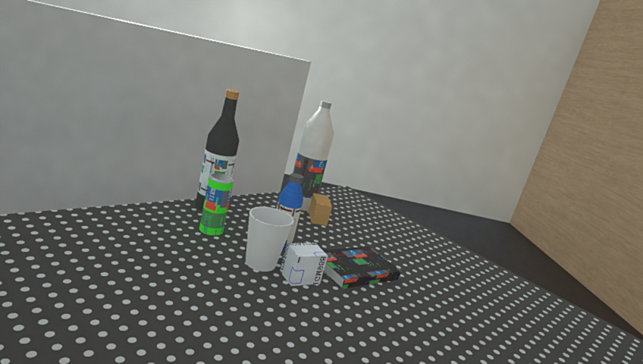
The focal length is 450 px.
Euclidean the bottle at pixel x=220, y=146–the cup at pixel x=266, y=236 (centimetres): 30
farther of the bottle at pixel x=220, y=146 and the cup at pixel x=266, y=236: bottle
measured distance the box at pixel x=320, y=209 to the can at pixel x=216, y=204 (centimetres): 33
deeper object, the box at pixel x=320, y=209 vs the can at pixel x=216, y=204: box
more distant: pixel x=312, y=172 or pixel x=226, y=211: pixel x=312, y=172
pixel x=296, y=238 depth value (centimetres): 110
